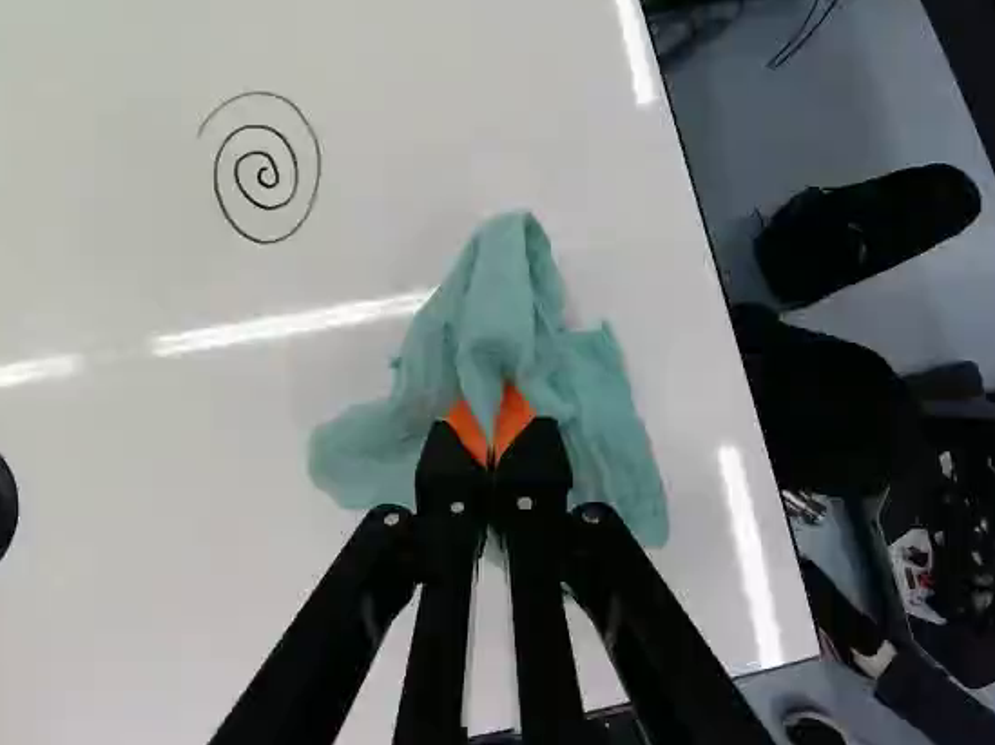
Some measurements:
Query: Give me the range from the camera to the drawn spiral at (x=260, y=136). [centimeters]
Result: 28.3
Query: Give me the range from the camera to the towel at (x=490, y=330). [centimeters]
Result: 19.4
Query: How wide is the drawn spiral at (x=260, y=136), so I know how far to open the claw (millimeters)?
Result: 70
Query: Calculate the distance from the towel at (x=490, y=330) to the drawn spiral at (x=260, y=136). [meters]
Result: 0.217
